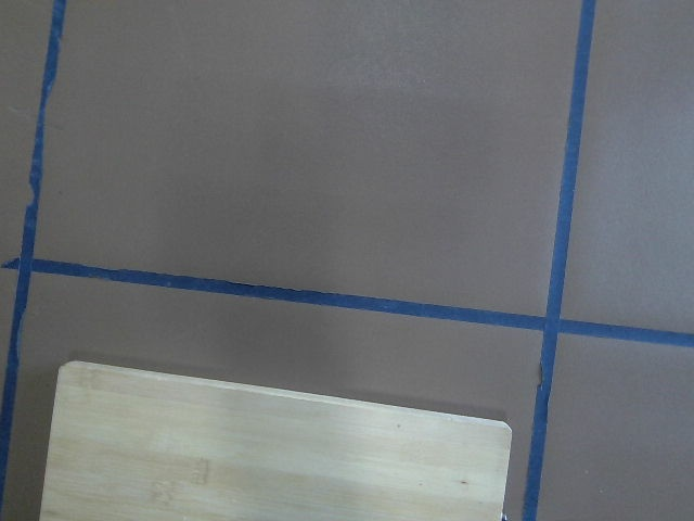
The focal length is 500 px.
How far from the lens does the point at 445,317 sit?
37.8 centimetres

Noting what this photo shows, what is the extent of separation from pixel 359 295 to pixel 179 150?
178mm

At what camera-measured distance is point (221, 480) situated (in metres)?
0.367

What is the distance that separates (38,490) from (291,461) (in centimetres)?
19.9

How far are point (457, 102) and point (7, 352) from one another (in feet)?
1.300

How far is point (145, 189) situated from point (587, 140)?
338 mm

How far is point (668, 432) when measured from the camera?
14.64 inches

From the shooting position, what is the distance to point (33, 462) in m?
0.385

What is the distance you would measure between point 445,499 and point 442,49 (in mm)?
336

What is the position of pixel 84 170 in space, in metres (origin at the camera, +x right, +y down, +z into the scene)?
(-0.205, -0.068, 0.389)

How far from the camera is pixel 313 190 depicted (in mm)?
383

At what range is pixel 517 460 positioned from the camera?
0.374 metres

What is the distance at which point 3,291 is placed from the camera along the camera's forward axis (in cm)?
38.8

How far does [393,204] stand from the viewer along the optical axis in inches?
15.00

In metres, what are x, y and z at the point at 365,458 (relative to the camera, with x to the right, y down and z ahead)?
(0.013, 0.147, 0.368)

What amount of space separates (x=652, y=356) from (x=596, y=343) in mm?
42

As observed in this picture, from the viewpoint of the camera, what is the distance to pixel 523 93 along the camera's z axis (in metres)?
0.379

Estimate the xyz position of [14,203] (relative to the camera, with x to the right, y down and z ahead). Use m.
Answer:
(-0.260, -0.043, 0.390)
